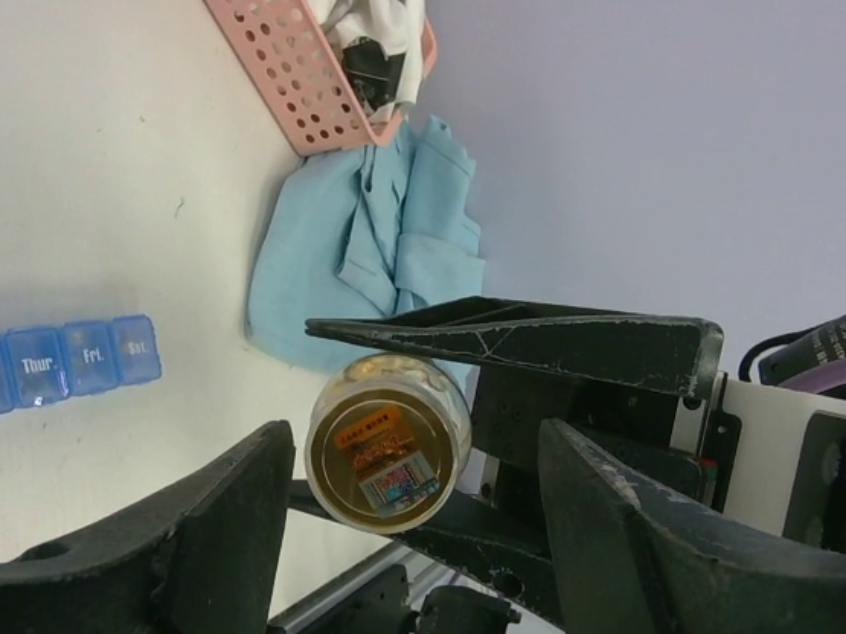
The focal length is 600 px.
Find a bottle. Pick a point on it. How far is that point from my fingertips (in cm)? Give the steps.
Where the fingertips would meet: at (412, 434), depth ≈ 14.9 cm
Bottle: at (387, 448), depth ≈ 15.2 cm
Ahead = object depth - fingertip depth = 15.2 - 14.9 = 0.3 cm
Right of the fingertips ≈ -0.6 cm
Down from the fingertips ≈ 0.4 cm
Distance = sqrt(ahead^2 + right^2 + down^2) = sqrt(0.3^2 + (-0.6)^2 + 0.4^2) = 0.8 cm
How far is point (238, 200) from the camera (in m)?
0.46
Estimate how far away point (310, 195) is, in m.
0.49
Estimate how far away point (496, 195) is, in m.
0.75
